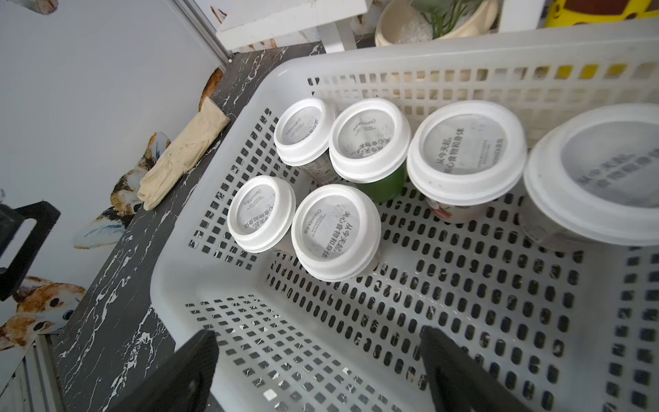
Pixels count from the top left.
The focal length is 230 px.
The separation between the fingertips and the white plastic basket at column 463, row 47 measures 8 inches.
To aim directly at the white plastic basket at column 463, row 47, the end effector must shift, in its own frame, up.
